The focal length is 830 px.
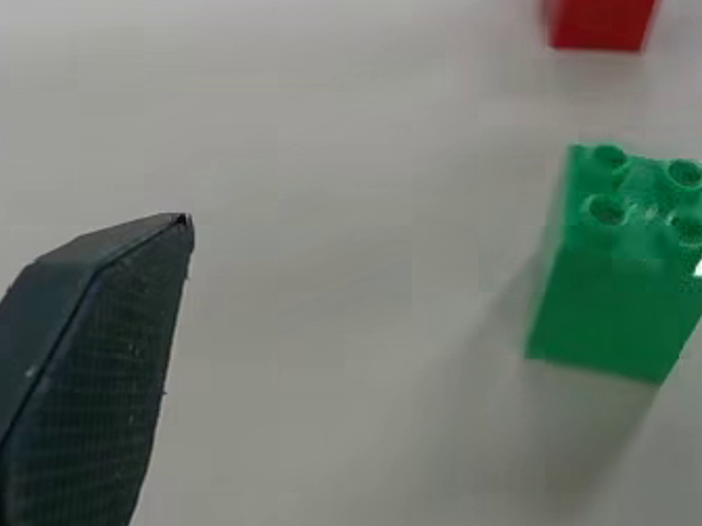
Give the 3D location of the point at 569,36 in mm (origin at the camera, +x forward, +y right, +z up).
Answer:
(251, 69, 72)

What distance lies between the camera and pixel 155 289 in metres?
0.091

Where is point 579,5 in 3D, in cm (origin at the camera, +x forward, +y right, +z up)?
(24.2, 7.0, 7.9)

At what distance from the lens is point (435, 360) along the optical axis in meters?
0.177

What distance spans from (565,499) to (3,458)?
0.383ft

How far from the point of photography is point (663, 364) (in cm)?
16.5

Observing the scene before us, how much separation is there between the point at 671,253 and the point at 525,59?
0.124 meters

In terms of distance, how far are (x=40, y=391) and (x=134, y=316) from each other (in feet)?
0.063

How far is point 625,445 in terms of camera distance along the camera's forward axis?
0.161 metres

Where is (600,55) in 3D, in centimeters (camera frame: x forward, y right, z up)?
(25.3, 7.9, 6.6)

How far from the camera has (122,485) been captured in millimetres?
81

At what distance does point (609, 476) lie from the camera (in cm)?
15.6

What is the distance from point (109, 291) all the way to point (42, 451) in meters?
0.017

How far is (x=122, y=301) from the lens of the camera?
81 mm

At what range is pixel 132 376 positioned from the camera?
3.28 inches

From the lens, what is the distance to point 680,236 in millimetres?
149
